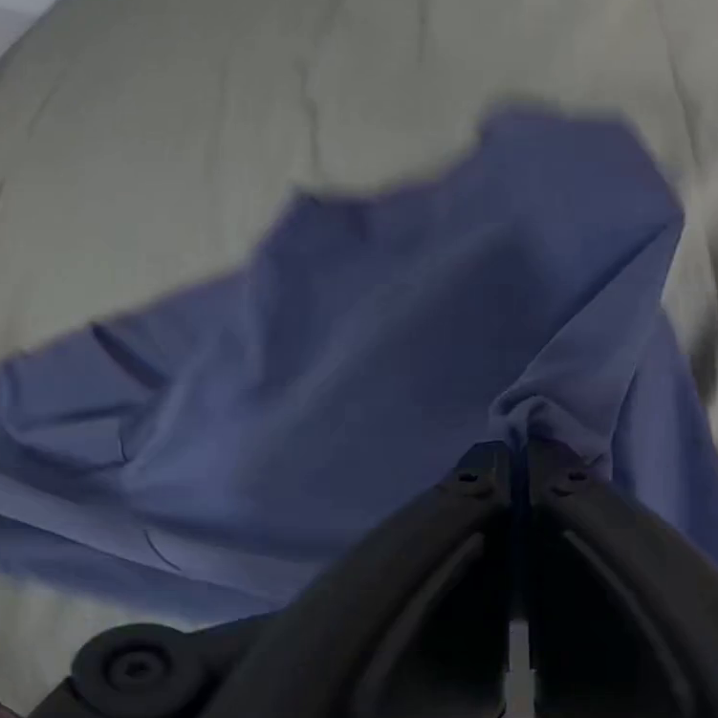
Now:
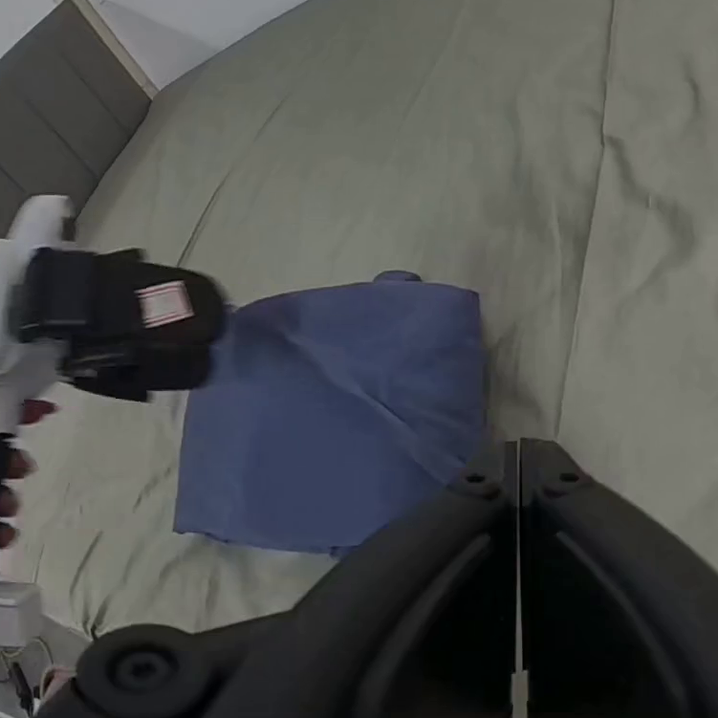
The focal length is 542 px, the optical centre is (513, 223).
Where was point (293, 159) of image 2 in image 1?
[55, 149]
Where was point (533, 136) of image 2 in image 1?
[245, 103]
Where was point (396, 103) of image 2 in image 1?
[142, 71]
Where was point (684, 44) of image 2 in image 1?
out of view
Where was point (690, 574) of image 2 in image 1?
on the gripper
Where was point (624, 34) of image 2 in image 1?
out of view
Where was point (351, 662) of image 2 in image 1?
on the gripper
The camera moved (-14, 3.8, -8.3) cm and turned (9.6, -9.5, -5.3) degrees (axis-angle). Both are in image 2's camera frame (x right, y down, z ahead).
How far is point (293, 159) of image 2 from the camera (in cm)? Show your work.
Same point in image 1: (55, 149)
Lens distortion: too large to triangulate
Depth by eye: about 60.8 cm
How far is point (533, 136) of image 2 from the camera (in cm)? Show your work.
Same point in image 1: (245, 103)
Lens distortion: too large to triangulate
Depth by eye: about 46.7 cm
